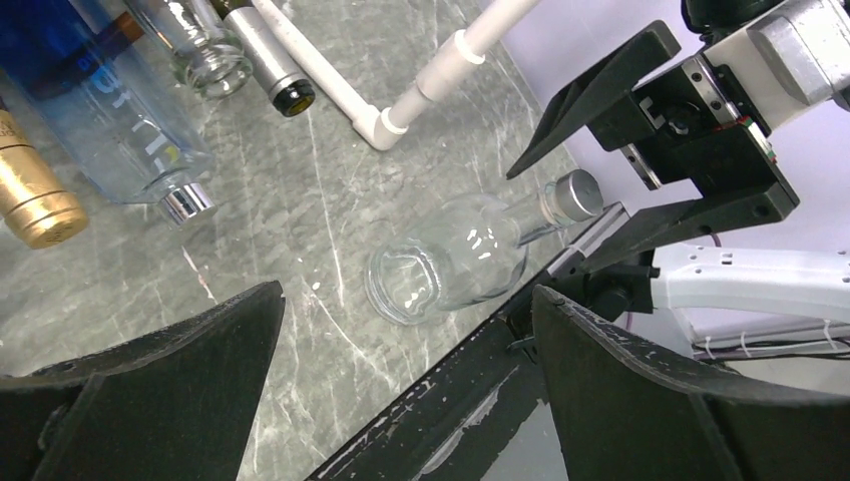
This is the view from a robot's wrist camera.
**Question:** To tap the blue bottle @ (119, 124) on the edge farthest from the gripper, which edge should the gripper aim for, right or left as seen by the camera? Answer in JSON.
**Answer:** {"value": "left"}

**Question:** Suppose the picture is drawn on a screen starting at its top row. Which shows up first, the silver cap @ (186, 204) or the blue bottle @ (119, 124)? Answer in JSON.
**Answer:** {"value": "the blue bottle"}

**Question:** Which side of the image, left or right, is farther from the blue bottle @ (119, 124)? Answer in JSON.
**Answer:** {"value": "right"}

